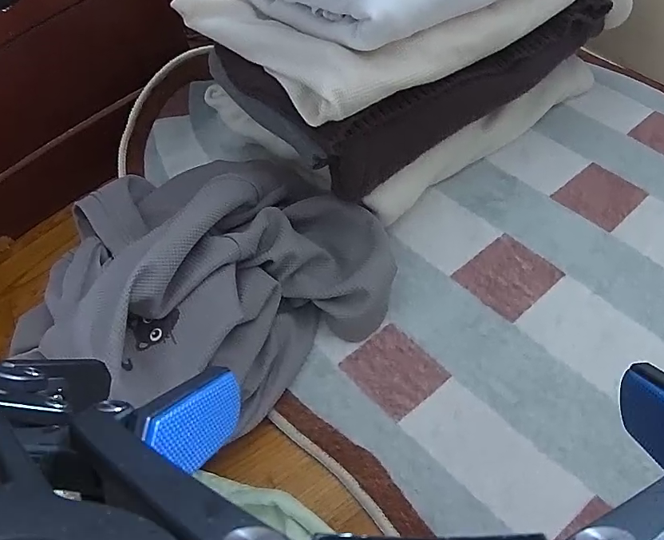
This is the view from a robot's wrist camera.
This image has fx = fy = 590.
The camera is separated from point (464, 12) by 42.4 cm.
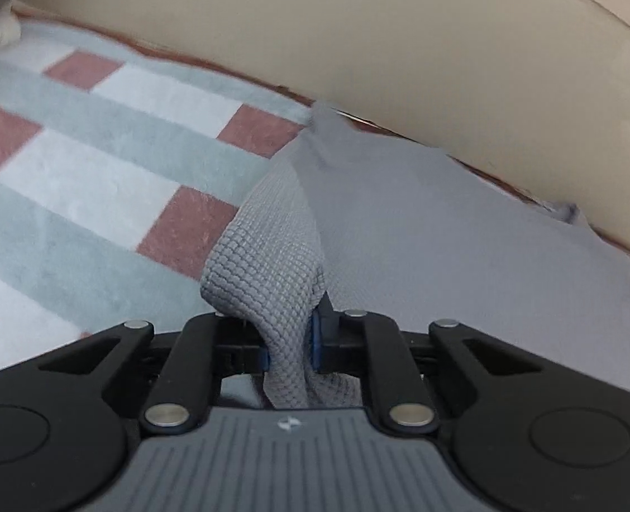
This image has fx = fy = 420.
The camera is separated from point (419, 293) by 28.6 cm.
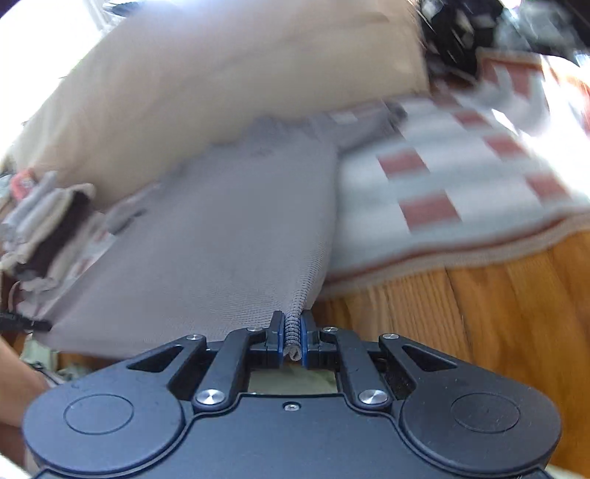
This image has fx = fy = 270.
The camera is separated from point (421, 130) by 45.4 cm.
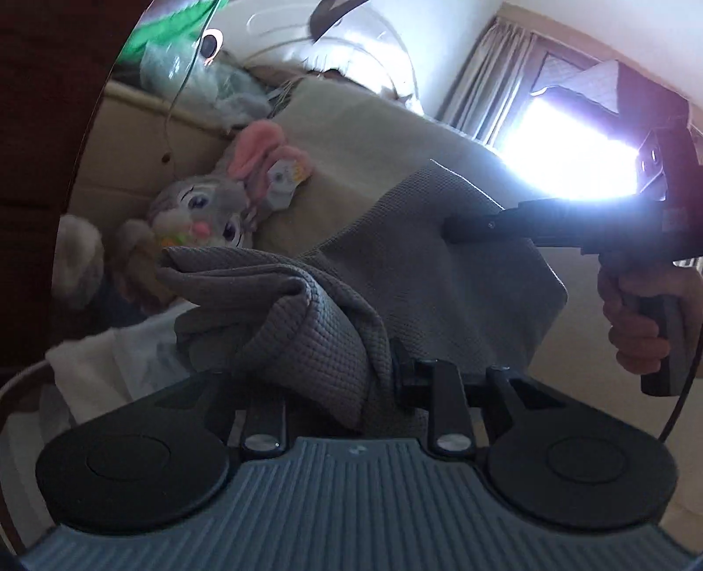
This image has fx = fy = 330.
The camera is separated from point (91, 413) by 16.2 cm.
